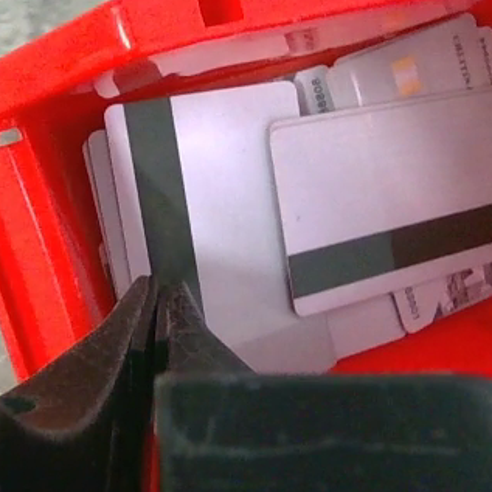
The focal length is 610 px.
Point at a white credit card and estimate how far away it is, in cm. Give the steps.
Location: (398, 194)
Opposite edges: (383, 105), (413, 284)
Apparent size = sqrt((413 - 383)**2 + (284 - 105)**2) = 181 px
True size ~ 5.3 cm
Distance from the camera = focal length * true size / apparent size = 610 * 5.3 / 181 = 17.9 cm
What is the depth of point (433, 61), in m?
0.18
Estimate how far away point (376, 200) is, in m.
0.17
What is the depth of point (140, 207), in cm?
15.1
